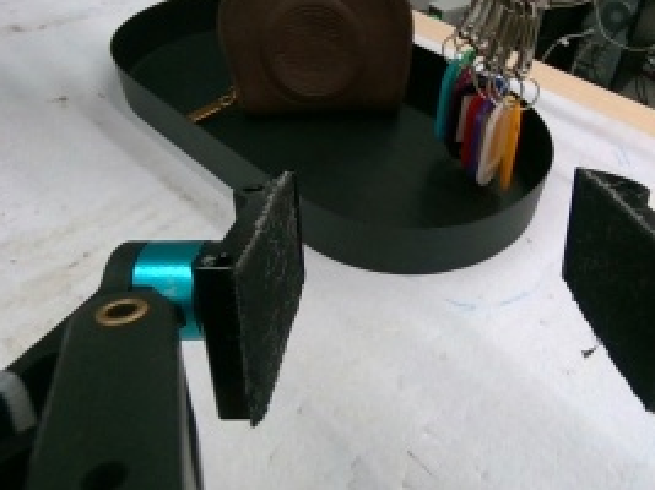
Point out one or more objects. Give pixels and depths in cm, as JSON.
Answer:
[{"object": "tray", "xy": [413, 233], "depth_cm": 22.3}]

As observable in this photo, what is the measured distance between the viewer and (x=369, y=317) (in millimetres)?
227

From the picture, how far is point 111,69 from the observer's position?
380 millimetres

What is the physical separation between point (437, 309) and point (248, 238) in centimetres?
15.9

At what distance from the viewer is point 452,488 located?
0.576ft

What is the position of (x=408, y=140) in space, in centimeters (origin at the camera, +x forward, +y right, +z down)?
(31.6, 4.9, -6.2)

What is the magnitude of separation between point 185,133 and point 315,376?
0.521 ft

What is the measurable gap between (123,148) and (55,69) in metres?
0.113

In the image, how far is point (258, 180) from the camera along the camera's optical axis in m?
0.259

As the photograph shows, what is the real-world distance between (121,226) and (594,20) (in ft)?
5.120

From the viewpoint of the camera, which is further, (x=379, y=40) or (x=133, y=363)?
(x=379, y=40)

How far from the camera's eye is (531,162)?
28.1 cm

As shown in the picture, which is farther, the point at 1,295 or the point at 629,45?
the point at 629,45

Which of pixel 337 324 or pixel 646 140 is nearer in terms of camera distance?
pixel 337 324

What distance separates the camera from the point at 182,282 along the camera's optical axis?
0.281ft

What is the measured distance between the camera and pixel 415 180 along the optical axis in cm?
28.9

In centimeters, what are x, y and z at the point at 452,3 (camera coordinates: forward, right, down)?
(166.7, 40.5, -77.8)

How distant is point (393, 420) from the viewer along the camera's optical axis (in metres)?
0.194
